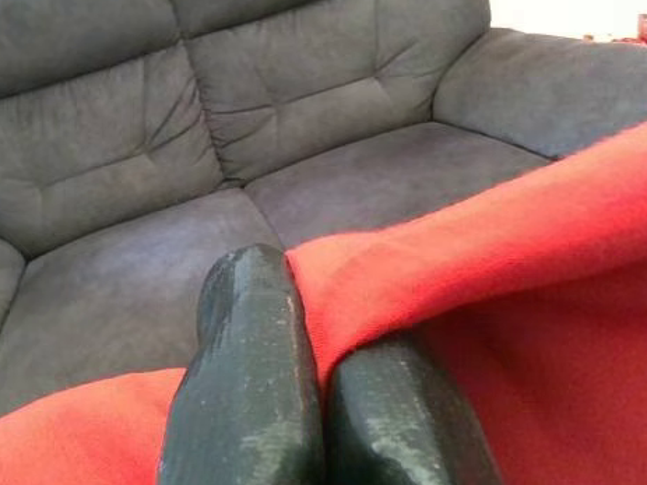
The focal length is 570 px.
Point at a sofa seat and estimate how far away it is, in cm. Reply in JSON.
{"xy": [397, 176], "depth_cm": 92.4}
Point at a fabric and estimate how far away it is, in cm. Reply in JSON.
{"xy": [545, 253], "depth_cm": 6.6}
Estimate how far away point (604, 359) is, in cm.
8.0
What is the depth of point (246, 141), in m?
1.118
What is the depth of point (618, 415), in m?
0.080
